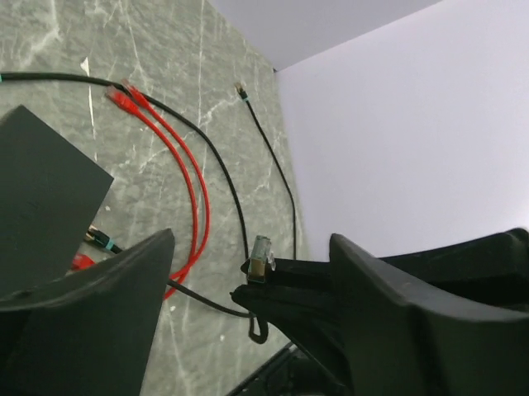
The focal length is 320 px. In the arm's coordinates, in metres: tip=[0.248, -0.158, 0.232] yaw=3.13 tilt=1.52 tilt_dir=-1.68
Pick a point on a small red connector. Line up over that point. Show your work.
Small red connector: pixel (124, 102)
Where the gripper would land: (1, 299)
Error right in the image: about 0.025 m
Error up in the image: about 0.237 m
Image right, in the arm's axes = (cos(yaw), sin(yaw)) = (cos(3.13), sin(3.13)) = (-1.000, 0.012)
Image up, in the arm's axes = (-sin(yaw), cos(yaw)) = (-0.012, -1.000)
Move = error right * image right + error up * image up = 0.025 * (-1.000, 0.012) + 0.237 * (-0.012, -1.000) = (-0.028, -0.237) m
Target = tip + move = (0.248, -0.158) + (-0.028, -0.237) = (0.220, -0.395) m
Distance to move = sqrt((-0.028)^2 + (-0.237)^2) = 0.239 m
Lined up before moving (within 0.02 m)? 0.239 >= 0.02, so no
